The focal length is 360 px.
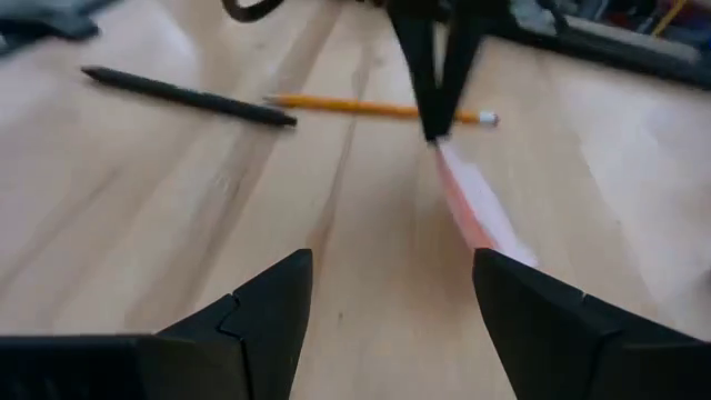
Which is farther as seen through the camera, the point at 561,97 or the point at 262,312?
the point at 561,97

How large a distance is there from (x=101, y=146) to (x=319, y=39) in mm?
220

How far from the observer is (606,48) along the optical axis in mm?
449

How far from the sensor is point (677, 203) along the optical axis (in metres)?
0.27

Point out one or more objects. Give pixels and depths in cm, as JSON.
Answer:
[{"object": "black pen", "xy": [190, 95], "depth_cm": 23.6}, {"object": "orange pencil", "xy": [371, 108], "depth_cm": 27.4}]

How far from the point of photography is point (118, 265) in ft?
0.51

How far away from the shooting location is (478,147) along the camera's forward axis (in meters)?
0.27

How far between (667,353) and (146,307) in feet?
0.53

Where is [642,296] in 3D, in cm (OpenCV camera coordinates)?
(16.4, 5.4, 20.3)

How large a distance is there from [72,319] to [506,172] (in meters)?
0.26

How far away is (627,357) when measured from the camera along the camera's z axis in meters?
0.05

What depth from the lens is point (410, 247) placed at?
0.19 metres

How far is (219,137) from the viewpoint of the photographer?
22.2 cm

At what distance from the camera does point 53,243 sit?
15.5 cm

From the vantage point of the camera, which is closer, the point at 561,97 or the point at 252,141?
the point at 252,141

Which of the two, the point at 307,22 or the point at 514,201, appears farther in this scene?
the point at 307,22

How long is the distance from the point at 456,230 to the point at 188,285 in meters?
0.14

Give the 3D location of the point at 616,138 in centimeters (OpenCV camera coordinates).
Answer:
(24.0, -5.9, 32.9)
